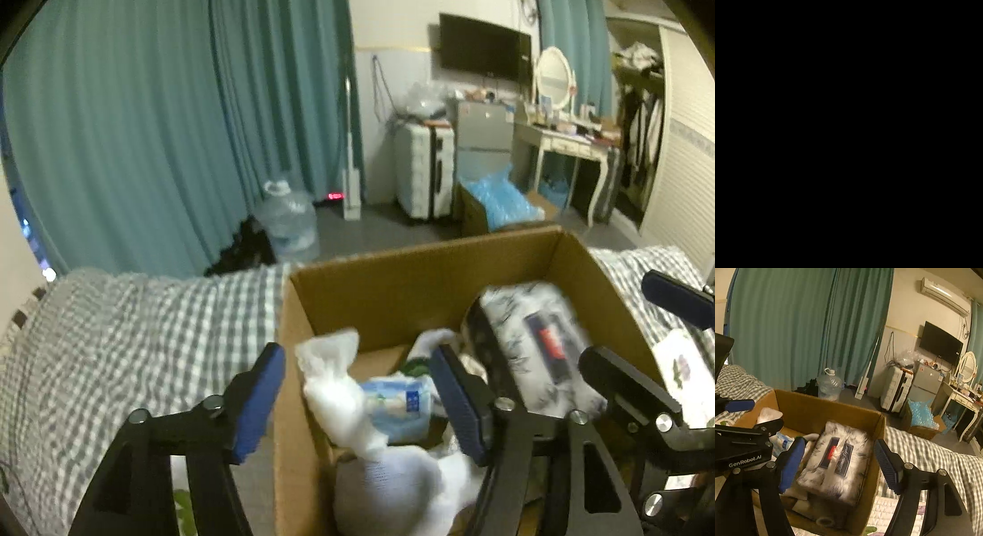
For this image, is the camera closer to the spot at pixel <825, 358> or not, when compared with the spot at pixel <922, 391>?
no
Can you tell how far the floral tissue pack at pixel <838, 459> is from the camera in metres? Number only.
0.16
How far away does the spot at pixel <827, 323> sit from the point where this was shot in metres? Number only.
1.70
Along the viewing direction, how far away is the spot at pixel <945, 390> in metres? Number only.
1.48
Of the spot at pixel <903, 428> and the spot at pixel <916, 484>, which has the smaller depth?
spot at pixel <916, 484>
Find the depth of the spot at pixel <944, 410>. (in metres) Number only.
1.42
